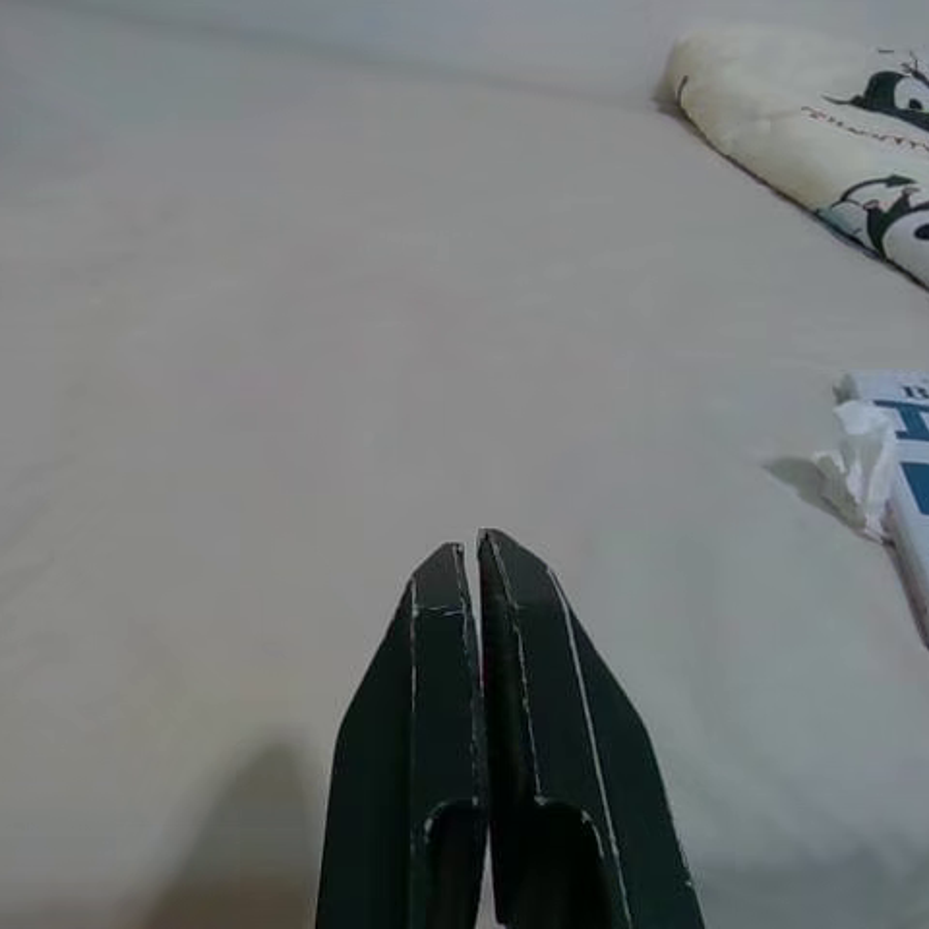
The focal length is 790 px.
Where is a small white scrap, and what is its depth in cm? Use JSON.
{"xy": [860, 473], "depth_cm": 29.1}
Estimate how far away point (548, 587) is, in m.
0.090
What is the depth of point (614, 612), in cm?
23.2
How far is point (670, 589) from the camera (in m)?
0.243
